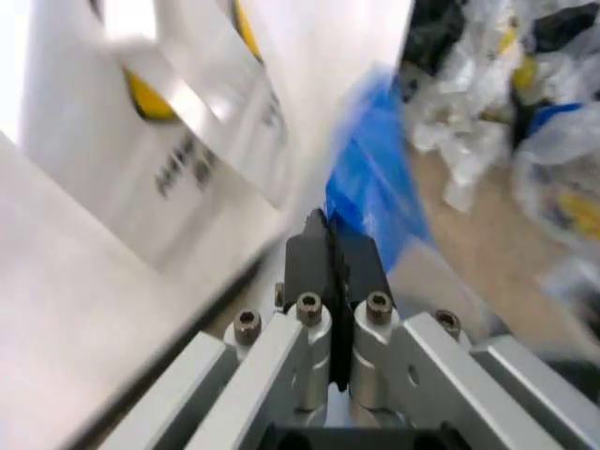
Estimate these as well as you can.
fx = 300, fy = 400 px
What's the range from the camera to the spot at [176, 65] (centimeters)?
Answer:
roughly 26.4 cm
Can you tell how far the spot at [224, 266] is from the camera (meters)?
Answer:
roughly 0.555 m
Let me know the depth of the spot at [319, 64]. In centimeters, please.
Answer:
roughly 48.0 cm
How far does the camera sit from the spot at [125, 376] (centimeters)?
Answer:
roughly 49.4 cm
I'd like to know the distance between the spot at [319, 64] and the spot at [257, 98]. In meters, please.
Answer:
roughly 0.183 m
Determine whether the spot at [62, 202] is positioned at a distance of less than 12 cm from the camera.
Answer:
no
